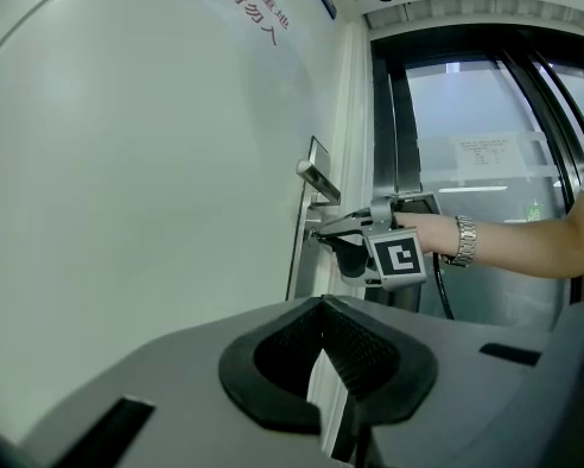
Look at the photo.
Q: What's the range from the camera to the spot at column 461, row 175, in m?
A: 0.515 meters
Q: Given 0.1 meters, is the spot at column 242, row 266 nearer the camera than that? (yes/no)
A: no
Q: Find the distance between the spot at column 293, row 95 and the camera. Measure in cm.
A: 27.6 centimeters
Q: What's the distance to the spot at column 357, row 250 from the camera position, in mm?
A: 251 millimeters
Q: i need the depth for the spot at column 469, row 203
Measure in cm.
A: 49.1 centimeters
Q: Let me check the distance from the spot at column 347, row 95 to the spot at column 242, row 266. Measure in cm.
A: 52.6 centimeters
